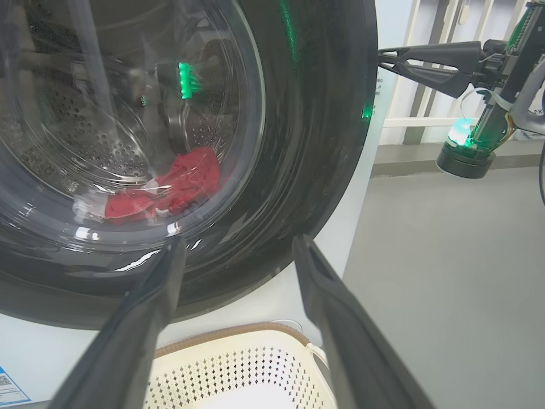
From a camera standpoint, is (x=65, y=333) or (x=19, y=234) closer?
(x=19, y=234)

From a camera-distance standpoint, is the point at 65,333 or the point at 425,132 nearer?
the point at 65,333

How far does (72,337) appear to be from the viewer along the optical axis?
0.345 meters

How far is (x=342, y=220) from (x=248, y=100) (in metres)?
0.208

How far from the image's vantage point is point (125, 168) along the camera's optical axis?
1.146 ft

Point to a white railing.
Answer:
[420,113]

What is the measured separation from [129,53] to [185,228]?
20.9 centimetres

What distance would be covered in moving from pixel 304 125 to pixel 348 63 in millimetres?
65

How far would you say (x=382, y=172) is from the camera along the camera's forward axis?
135.0 centimetres

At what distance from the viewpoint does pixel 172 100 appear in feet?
1.027

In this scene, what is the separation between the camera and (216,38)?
0.263 meters

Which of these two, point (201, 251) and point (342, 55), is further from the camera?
point (201, 251)

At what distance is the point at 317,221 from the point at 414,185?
111.8 cm

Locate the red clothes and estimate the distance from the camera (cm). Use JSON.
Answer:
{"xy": [171, 191], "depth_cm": 36.1}

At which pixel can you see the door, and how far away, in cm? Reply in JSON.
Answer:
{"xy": [239, 241], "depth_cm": 32.6}

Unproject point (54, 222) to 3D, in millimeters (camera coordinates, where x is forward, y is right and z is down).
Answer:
(291, -252, 22)

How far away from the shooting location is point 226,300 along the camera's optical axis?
326 mm

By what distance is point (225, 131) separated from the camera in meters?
0.327

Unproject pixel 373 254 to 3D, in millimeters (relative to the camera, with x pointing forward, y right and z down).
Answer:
(846, 293, 147)

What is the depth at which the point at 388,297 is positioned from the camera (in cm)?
70.5
